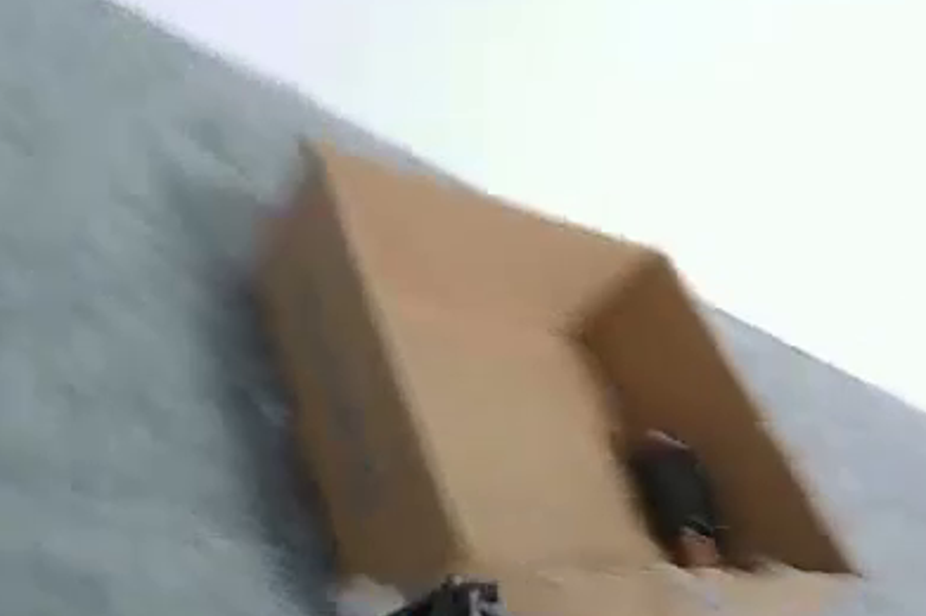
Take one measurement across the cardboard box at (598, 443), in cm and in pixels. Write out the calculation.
Real span ≈ 18.2 cm
Edge pixels: (270, 335), (821, 517)
Apparent span = √((821 − 270)² + (517 − 335)²) = 580 px
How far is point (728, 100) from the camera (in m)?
0.449
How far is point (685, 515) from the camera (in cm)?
36.0
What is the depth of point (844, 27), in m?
0.432
